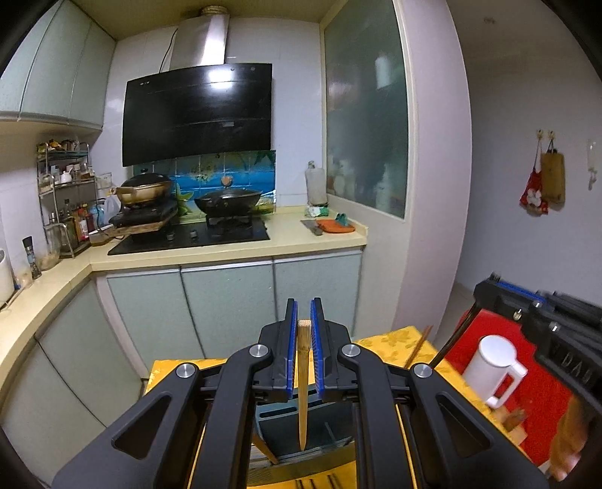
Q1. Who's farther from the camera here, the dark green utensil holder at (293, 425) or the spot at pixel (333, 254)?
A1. spot at pixel (333, 254)

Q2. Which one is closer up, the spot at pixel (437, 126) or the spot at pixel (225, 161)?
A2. spot at pixel (437, 126)

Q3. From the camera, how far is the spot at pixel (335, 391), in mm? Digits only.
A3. 67

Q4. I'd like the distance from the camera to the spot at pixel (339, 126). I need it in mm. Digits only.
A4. 1090

